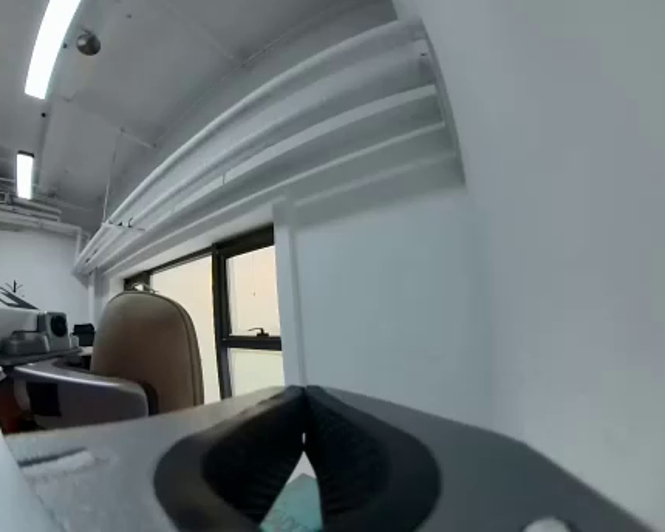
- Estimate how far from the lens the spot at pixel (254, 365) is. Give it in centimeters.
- Approximately 175.4 centimeters.
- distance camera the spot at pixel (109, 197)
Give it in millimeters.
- Around 2916 millimeters.
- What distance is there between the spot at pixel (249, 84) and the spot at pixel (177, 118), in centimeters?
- That's roughly 118.9 centimeters.
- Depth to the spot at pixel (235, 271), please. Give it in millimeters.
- Roughly 1934 millimeters from the viewpoint.
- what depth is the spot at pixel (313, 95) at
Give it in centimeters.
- Approximately 92.7 centimeters.
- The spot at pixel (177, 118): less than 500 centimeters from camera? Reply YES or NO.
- YES.
